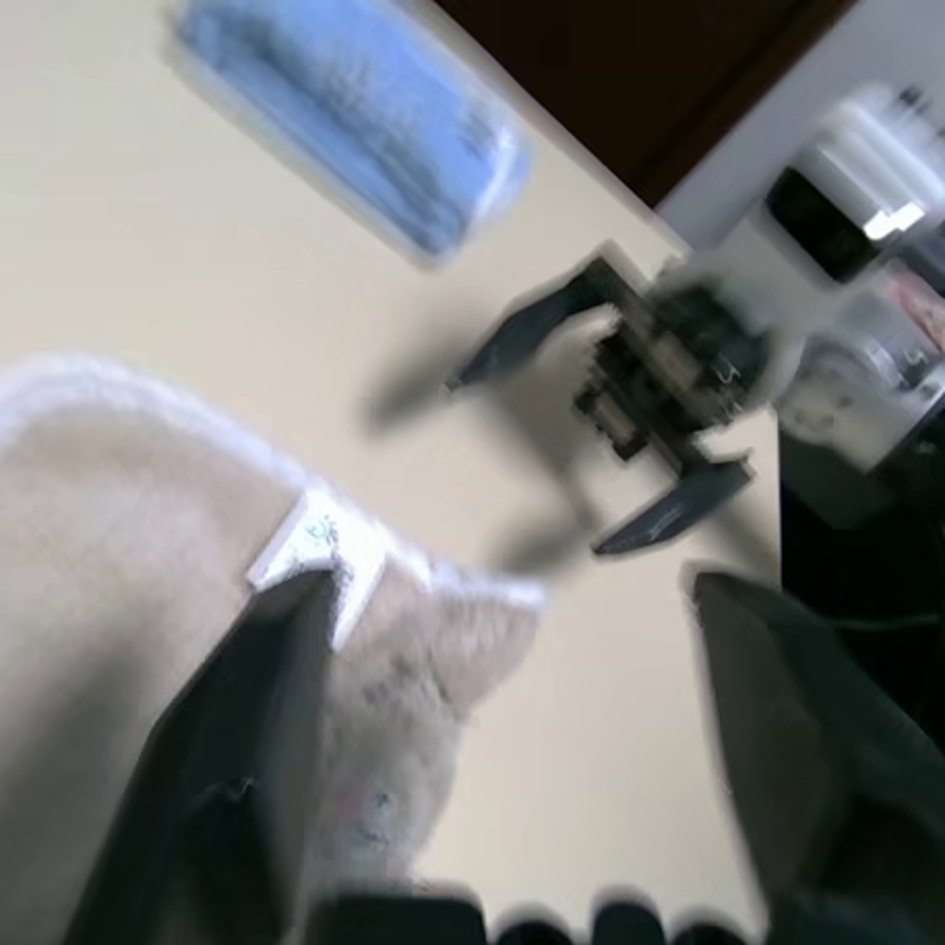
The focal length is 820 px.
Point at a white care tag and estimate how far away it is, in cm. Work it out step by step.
Position in the image: (327, 536)
Endpoints: (277, 531), (369, 597)
Apparent span = √((369 - 277)² + (597 - 531)²) = 113 px
Actual span ≈ 3.7 cm
Distance = focal length × actual span / apparent span = 820 × 3.7 / 113 = 26.8 cm
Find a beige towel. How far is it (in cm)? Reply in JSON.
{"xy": [3, 588], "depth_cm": 19.9}
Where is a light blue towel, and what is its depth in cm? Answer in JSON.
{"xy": [342, 73], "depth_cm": 37.6}
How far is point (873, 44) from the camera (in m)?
1.572
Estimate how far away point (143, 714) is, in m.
0.202
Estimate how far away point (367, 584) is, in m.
0.269
